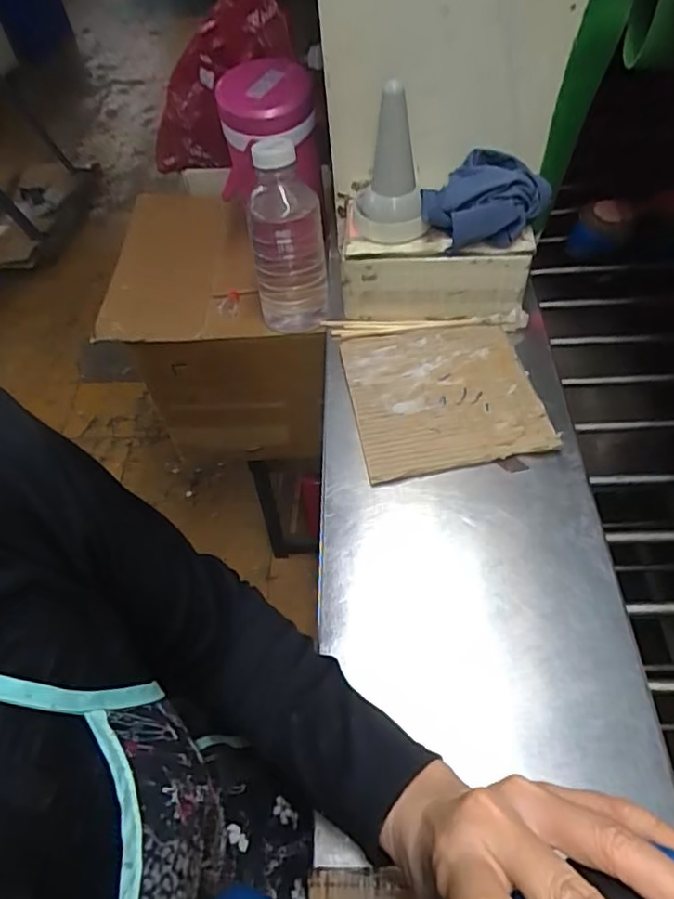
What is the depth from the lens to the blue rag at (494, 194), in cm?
59.4
